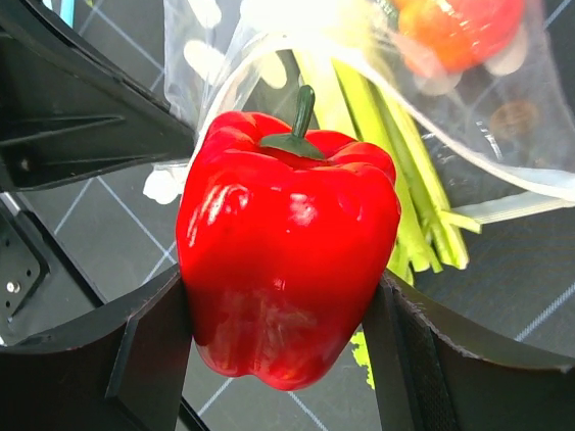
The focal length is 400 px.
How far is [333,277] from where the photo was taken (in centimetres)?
10.8

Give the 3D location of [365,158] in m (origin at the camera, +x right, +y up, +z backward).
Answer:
(0.024, 0.017, -0.123)

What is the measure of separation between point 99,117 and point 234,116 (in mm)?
71

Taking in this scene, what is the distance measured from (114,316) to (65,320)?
31.3cm

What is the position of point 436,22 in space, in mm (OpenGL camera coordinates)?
(78, 101, -208)

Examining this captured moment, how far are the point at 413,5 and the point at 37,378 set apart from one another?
0.228 m

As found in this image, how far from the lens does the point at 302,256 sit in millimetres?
105

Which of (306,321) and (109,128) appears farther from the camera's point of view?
(109,128)

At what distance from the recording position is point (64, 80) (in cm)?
15.3

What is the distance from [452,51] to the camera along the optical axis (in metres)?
0.214

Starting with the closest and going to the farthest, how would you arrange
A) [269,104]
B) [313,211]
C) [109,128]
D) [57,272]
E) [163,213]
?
[313,211], [109,128], [269,104], [163,213], [57,272]

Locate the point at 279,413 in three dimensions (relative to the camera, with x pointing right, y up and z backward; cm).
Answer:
(-0.6, -13.7, -27.6)

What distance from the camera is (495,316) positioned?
23.0 cm

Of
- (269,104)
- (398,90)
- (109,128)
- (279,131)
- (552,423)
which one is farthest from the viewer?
(269,104)

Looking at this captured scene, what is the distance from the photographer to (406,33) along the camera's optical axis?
0.212 meters

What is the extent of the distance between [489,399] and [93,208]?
351 millimetres

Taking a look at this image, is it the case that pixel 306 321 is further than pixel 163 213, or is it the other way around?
pixel 163 213

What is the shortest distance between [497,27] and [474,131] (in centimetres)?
5.5

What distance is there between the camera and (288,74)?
0.893ft

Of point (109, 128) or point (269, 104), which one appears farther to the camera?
point (269, 104)

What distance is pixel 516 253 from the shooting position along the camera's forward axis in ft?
0.746

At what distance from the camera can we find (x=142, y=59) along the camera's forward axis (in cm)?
33.0

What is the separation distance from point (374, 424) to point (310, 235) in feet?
0.664
